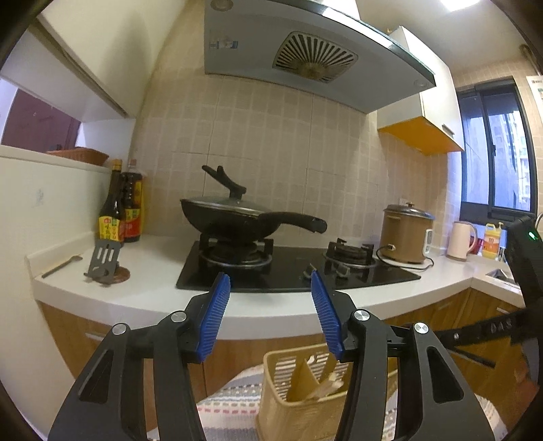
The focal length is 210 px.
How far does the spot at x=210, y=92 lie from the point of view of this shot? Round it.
Somewhere near 78 cm.

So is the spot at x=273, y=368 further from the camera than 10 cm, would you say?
Yes

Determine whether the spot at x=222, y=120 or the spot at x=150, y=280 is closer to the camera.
Should be the spot at x=150, y=280.

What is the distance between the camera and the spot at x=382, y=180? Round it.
Depth: 107 cm.

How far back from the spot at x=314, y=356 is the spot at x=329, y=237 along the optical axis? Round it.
About 82 cm.

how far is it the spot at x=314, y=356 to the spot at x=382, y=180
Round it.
Somewhere around 112 cm.

